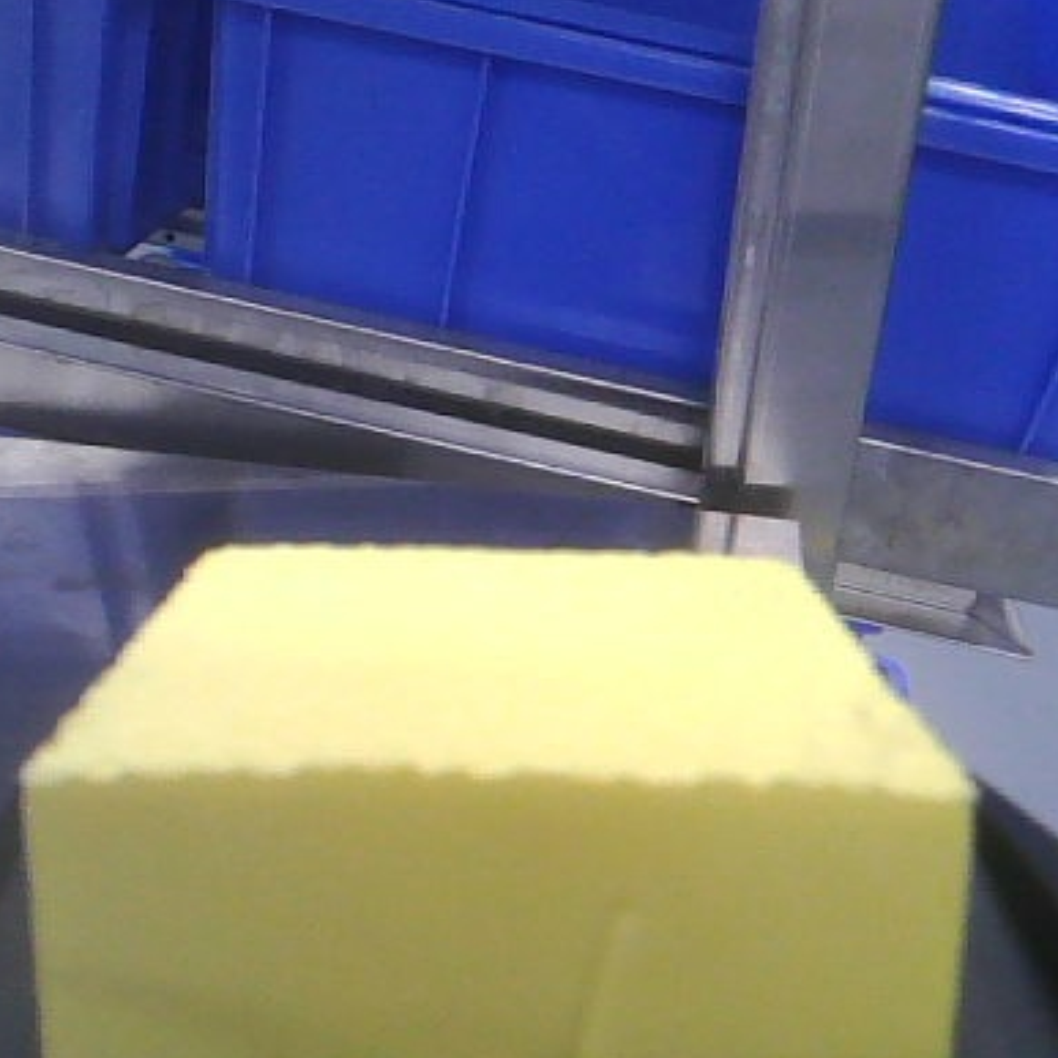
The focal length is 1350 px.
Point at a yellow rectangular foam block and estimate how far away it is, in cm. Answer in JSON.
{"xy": [474, 876], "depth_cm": 7.5}
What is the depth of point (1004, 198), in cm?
60.7
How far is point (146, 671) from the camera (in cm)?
8.8
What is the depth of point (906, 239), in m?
0.622
